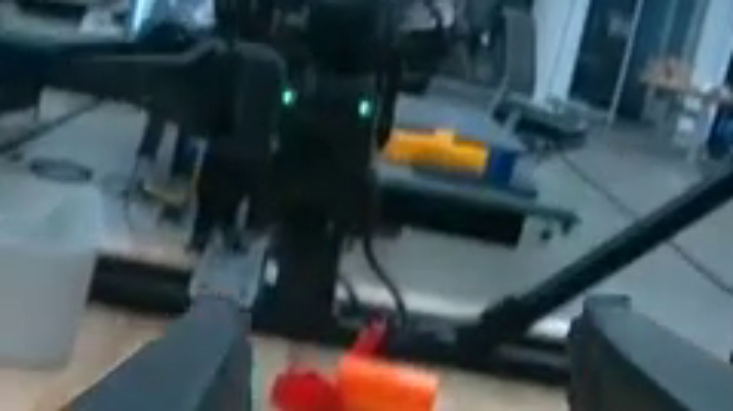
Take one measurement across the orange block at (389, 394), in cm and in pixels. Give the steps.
Actual span ≈ 6.2 cm
Endpoints: (338, 381), (433, 405)
Span in the image = √((433 − 338)² + (405 − 381)²) = 98 px
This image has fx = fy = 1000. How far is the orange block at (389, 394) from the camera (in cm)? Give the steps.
Distance = focal length × actual span ÷ span in the image = 1000 × 6.2 ÷ 98 = 63.3 cm
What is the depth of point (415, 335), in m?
0.754
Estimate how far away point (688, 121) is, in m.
4.912
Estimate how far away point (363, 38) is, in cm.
66.5
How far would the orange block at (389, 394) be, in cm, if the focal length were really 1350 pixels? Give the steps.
Distance = focal length × actual span ÷ span in the image = 1350 × 6.2 ÷ 98 = 85.4 cm
